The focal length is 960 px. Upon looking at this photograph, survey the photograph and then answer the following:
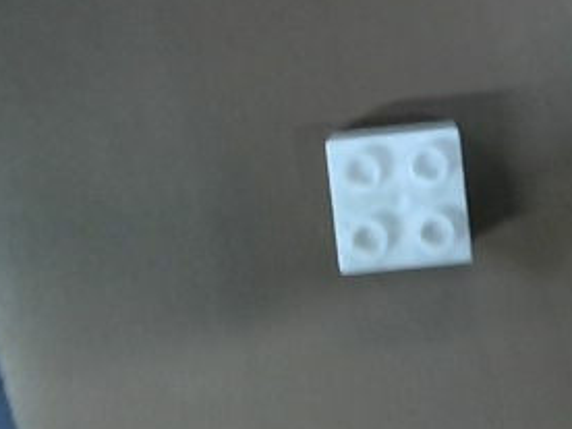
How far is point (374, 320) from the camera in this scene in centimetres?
24.1

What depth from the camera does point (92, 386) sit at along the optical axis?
9.99 inches

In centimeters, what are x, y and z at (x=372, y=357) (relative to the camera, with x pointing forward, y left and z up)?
(24.3, -2.2, -3.6)

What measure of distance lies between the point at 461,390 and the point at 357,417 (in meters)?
0.027

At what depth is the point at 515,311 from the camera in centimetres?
23.6

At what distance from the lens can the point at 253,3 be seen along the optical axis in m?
0.230

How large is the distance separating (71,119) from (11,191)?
0.078 feet

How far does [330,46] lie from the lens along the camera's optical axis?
0.230 m

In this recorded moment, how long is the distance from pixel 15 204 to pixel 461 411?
12.2 centimetres

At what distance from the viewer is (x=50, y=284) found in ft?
0.822

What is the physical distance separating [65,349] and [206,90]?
0.075m

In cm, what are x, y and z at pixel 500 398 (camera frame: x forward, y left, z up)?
(24.0, -5.4, -4.6)

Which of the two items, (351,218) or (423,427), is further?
(423,427)

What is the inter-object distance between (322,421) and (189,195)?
66 mm

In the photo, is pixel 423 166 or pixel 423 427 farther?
pixel 423 427

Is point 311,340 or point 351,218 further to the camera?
point 311,340

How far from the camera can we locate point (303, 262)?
241mm

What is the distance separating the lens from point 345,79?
9.09 inches

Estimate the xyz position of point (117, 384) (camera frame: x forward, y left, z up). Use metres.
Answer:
(0.253, 0.042, -0.042)

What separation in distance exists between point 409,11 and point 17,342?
128mm

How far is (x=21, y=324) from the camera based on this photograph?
253 mm
